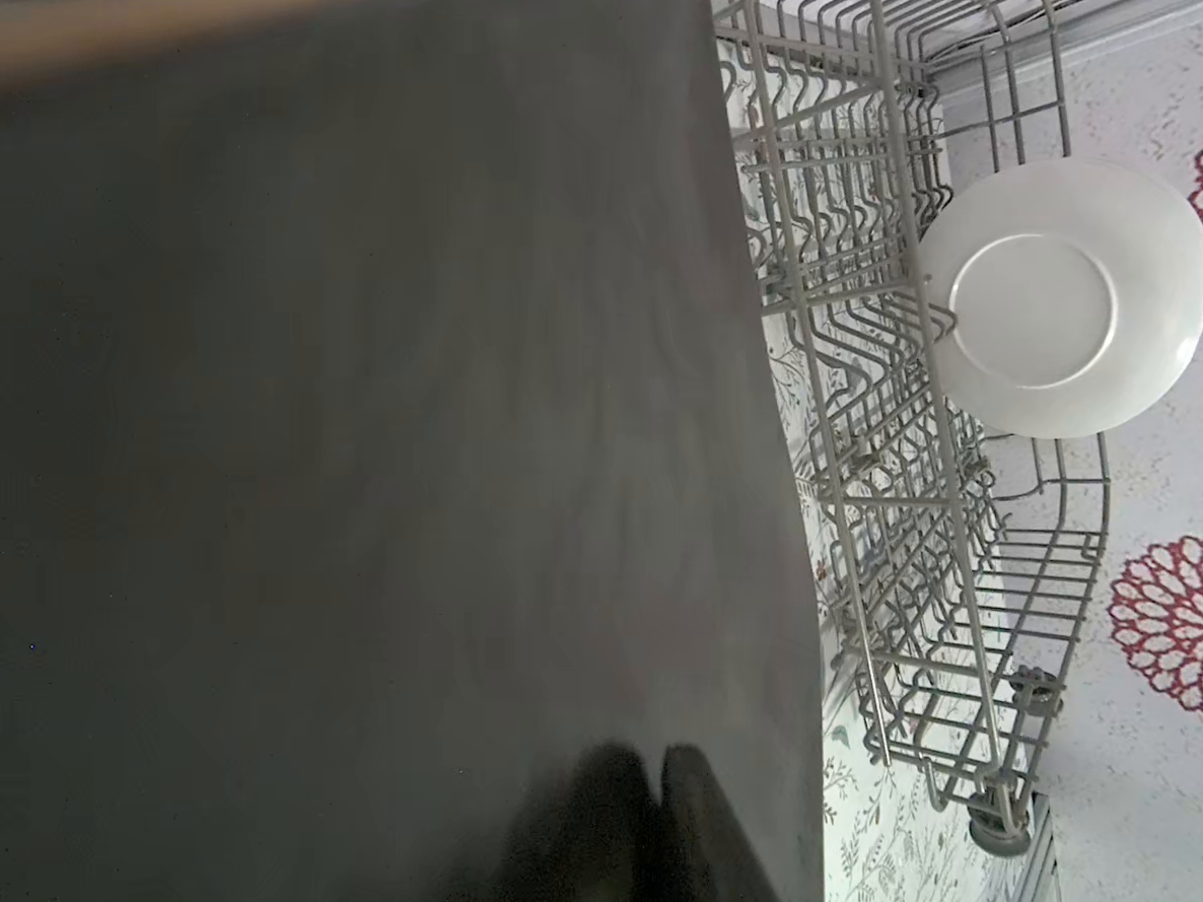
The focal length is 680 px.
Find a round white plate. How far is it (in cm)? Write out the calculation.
Position in the image: (1063, 256)
Edges: (1049, 160), (1094, 432)
Size in the image = √((1094 − 1049)² + (432 − 160)²) = 276 px
True size ≈ 17.3 cm
Distance from the camera = focal length × true size ÷ size in the image = 680 × 17.3 ÷ 276 = 42.6 cm
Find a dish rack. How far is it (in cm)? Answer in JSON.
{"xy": [826, 158], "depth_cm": 43.7}
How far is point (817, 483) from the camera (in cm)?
41.9
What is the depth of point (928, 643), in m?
0.530
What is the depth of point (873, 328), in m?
0.490
